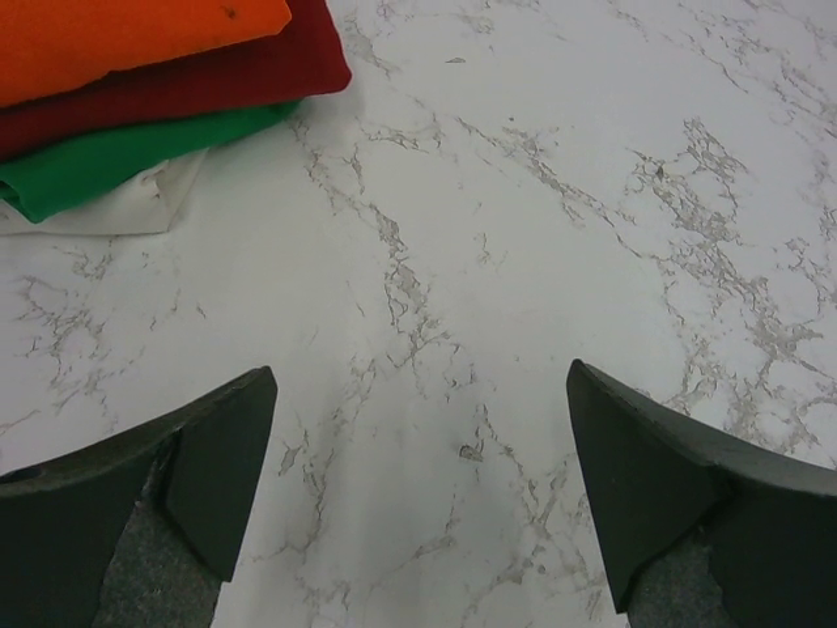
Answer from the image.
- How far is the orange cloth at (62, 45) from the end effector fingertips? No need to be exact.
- about 180 mm
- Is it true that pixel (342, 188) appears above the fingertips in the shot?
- yes
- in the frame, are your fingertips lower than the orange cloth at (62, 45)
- yes
